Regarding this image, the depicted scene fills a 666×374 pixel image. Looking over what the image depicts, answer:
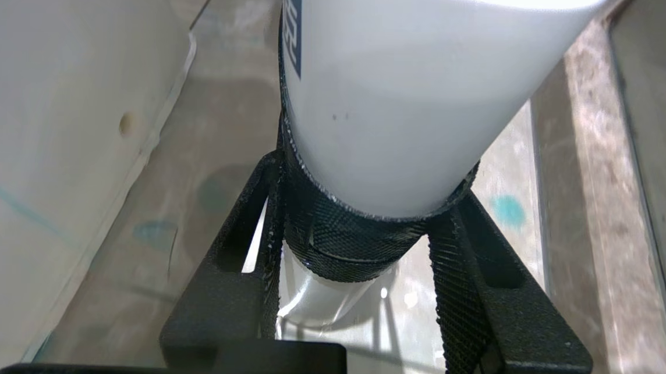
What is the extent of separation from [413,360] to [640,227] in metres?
0.200

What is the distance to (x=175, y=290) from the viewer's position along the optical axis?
236 millimetres

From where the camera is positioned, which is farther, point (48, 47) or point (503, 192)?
point (503, 192)

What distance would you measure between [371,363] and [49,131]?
231 millimetres

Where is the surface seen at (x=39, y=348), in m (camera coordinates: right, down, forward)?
(-0.175, 0.096, 0.216)

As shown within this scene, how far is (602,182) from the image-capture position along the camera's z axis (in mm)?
296

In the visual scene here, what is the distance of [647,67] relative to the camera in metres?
0.348

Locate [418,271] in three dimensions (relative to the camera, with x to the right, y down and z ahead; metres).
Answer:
(0.059, 0.058, 0.260)

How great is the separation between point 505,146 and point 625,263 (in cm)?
12.6

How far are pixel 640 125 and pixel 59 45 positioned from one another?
17.19 inches

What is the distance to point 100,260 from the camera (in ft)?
0.805

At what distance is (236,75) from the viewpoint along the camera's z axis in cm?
34.6

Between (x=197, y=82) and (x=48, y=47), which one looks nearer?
(x=48, y=47)

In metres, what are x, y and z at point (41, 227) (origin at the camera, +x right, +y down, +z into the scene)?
(-0.171, 0.024, 0.212)

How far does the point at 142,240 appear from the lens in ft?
0.834

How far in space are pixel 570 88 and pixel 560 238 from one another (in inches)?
5.70

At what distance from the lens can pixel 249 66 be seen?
0.353 metres

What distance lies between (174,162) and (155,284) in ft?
0.323

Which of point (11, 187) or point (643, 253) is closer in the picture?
point (11, 187)

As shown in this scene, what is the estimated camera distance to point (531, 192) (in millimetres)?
320

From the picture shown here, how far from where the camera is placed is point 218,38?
1.213ft
